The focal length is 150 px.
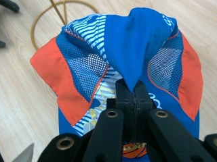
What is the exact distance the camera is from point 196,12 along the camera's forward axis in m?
0.313

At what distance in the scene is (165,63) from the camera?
0.138 metres

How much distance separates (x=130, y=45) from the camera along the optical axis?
11.2cm

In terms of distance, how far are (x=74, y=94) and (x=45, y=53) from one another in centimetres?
5.3

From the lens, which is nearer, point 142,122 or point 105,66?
point 142,122

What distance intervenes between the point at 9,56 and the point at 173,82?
0.329m

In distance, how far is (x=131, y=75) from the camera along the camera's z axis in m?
0.101

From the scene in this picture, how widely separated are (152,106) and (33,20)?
363mm

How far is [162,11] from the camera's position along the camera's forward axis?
0.322 metres

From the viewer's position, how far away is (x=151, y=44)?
0.114 metres

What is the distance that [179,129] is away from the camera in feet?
0.194

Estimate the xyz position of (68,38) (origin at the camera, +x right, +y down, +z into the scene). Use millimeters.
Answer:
(-38, -41, 142)

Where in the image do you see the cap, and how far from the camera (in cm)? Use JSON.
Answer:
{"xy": [84, 63], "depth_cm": 14.1}

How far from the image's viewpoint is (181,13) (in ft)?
1.036

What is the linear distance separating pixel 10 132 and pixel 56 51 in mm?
211

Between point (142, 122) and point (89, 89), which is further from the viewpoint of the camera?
point (89, 89)

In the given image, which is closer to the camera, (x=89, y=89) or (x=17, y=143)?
(x=89, y=89)

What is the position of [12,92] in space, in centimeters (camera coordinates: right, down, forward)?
(-18.6, 2.2, 29.2)
